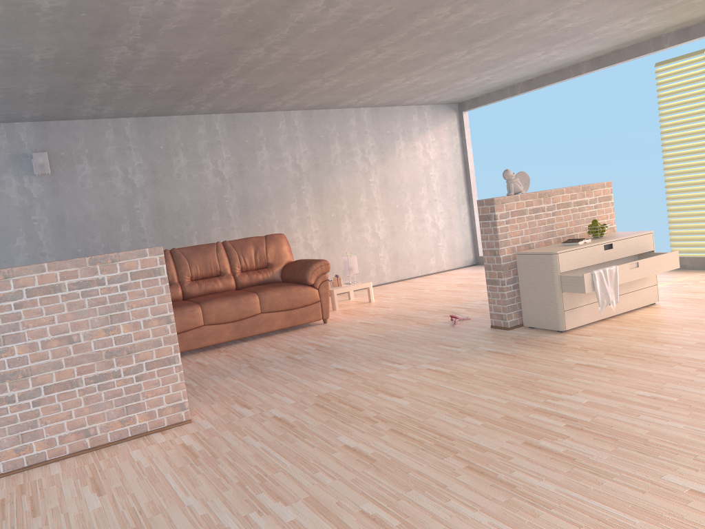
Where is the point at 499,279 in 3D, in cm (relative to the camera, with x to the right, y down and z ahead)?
(117, 12, 487)

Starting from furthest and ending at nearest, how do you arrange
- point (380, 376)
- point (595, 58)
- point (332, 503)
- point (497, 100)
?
point (497, 100), point (595, 58), point (380, 376), point (332, 503)

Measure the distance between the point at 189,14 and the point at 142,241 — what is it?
3.67 metres

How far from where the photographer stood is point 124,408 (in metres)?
3.44

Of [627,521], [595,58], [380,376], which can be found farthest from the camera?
[595,58]

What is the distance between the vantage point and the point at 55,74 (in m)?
4.77

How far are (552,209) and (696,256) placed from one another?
2419 millimetres

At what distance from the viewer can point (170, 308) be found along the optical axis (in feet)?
11.7

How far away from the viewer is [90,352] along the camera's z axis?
3.35 metres

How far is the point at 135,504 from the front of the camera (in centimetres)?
261

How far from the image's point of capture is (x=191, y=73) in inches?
209

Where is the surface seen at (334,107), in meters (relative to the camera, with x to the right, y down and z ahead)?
(-0.24, -2.07, 8.03)

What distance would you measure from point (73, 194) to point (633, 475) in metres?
6.15

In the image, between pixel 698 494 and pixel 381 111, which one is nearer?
pixel 698 494

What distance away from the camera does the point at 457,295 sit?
685cm

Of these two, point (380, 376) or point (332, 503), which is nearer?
point (332, 503)

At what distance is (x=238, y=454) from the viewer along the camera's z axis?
119 inches

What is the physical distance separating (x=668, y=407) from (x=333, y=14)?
320 cm

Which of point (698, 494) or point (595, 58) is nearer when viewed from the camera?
point (698, 494)

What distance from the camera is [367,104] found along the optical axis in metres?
8.17

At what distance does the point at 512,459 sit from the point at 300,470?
925mm

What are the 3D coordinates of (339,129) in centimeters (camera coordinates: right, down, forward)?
(-17, -181, 823)

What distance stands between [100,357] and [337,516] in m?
1.78
